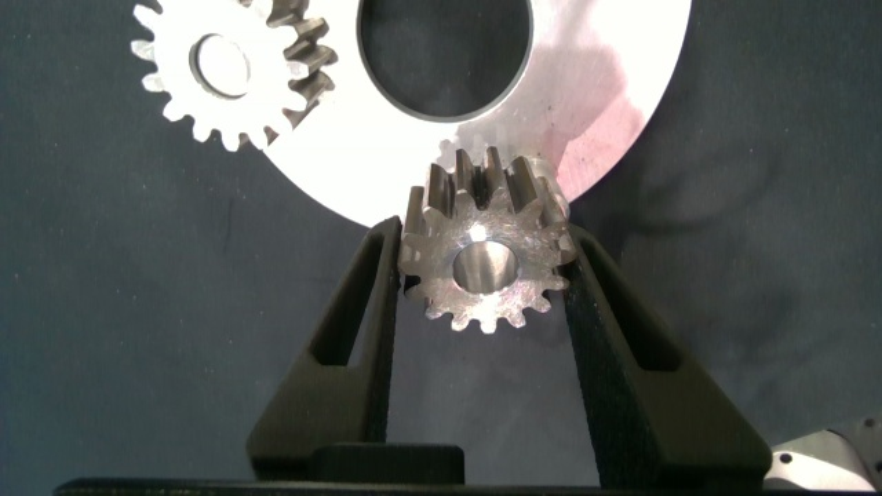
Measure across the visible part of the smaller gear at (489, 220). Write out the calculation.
Actual span ≈ 4.4 cm
Edges: (481, 321), (496, 151)
Span in the image = √((496 − 481)² + (321 − 151)²) = 171 px
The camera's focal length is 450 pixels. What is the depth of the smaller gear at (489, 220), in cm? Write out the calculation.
Depth = focal length × actual span ÷ span in the image = 450 × 4.4 ÷ 171 = 11.6 cm
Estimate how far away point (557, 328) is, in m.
0.20
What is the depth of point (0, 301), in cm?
18.9
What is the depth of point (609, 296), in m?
0.10
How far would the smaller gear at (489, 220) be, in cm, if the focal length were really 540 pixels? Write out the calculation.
Depth = focal length × actual span ÷ span in the image = 540 × 4.4 ÷ 171 = 13.9 cm
